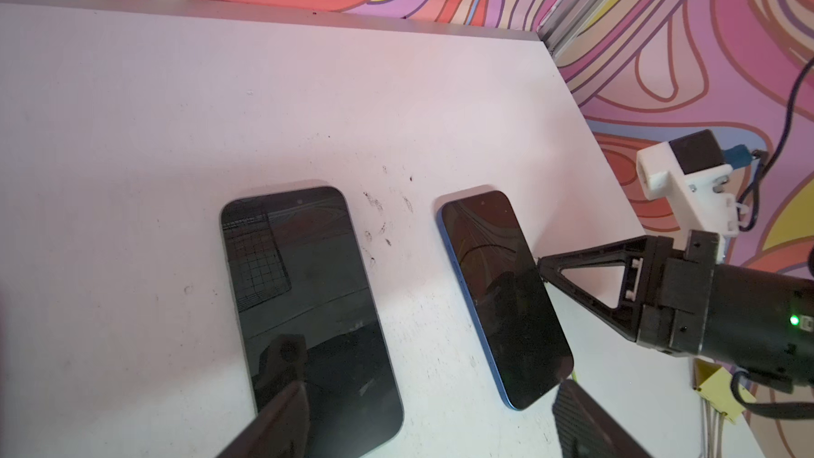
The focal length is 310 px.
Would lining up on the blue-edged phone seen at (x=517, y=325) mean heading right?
Yes.
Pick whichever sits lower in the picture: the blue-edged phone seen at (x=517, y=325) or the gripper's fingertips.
The gripper's fingertips.
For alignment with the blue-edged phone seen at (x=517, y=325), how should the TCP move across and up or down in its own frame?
6.7 cm to the right and 7.9 cm down.
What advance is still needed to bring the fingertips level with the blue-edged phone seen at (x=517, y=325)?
11.3 cm.
